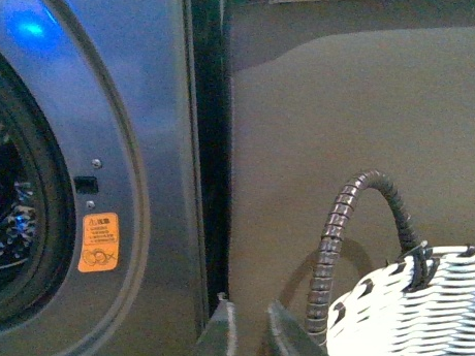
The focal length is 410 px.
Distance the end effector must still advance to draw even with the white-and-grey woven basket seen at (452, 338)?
about 17.7 cm
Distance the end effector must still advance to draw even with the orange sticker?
about 22.1 cm
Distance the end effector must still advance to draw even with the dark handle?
about 11.4 cm
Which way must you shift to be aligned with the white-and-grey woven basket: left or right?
right
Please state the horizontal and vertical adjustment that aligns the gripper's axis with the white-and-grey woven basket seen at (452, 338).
right by 20.4 cm / down by 19.6 cm
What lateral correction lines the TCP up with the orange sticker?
left by 10.0 cm
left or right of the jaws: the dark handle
right
